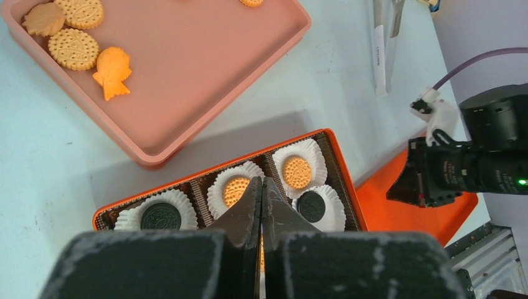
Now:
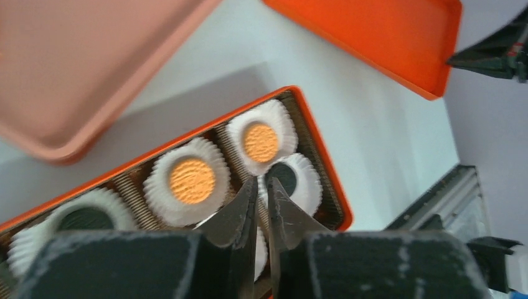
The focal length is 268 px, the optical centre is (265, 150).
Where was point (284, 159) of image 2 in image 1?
[316, 188]
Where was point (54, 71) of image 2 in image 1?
[159, 104]
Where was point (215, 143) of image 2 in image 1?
[261, 167]
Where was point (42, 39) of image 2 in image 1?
[156, 83]
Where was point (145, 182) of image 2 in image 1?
[207, 190]
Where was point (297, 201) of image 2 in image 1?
[324, 227]
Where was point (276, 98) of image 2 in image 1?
[312, 137]
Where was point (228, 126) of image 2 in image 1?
[273, 155]
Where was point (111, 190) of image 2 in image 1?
[182, 192]
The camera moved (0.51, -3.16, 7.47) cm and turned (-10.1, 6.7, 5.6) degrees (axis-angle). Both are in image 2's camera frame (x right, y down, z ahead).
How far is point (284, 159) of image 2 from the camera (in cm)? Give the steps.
Match in image 1: (316, 188)
Lens distortion: small
Without the rotation = (316, 188) rotated by (10.1, -6.7, -5.6) degrees = (285, 137)
Shift in y = 137 - 159 = -22 px
Pixels from centre = 137 - 150 = -13 px
Depth = (focal length · move down - pixels from centre · move ahead) / shift = (268 · (-3.16) - (-13) · 7.47) / (-22) = (-846.88 - (-97.11)) / (-22) = -749.77 / (-22) = 34.1 cm
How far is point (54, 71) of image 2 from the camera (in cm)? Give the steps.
Match in image 1: (159, 104)
Lens distortion: small
Without the rotation = (159, 104) rotated by (10.1, -6.7, -5.6) degrees = (108, 63)
Shift in x = 108 - 54 = 54 px
Pixels from centre = 108 - 265 = -157 px
Depth = (focal length · move right - pixels from centre · move ahead) / shift = (268 · 0.51 - (-157) · 7.47) / 54 = (136.68 - (-1172.79)) / 54 = 1309.47 / 54 = 24.2 cm
